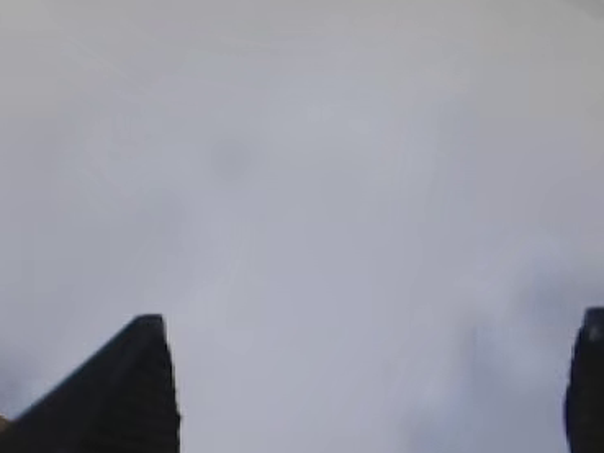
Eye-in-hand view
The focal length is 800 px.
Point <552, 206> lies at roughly 444 millimetres from the camera.
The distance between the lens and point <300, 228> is 479 millimetres.
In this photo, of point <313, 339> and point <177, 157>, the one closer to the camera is point <313, 339>.
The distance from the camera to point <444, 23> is 514 millimetres.
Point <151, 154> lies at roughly 529 millimetres from the camera.
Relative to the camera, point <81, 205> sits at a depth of 526 millimetres.
